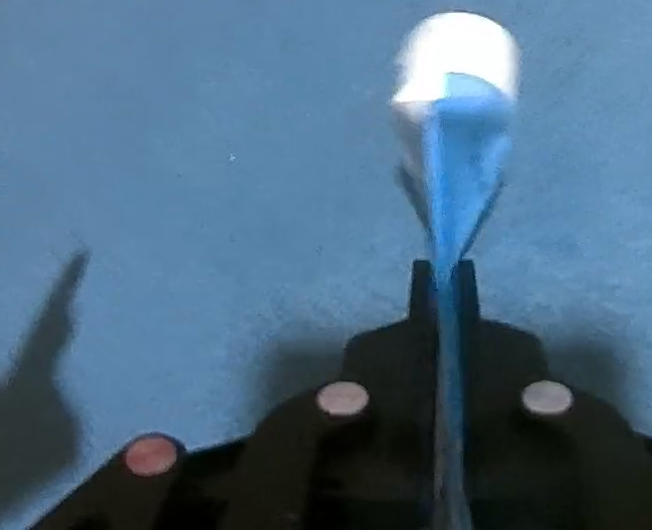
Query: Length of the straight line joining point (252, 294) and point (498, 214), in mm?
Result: 68 millimetres
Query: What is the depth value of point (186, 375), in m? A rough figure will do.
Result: 0.16 metres
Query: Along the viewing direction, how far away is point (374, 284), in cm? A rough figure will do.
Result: 15 centimetres
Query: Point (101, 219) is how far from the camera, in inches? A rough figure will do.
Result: 8 inches
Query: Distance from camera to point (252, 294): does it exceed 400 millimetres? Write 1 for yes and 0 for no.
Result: 0
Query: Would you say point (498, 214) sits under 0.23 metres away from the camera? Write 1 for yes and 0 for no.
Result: 1
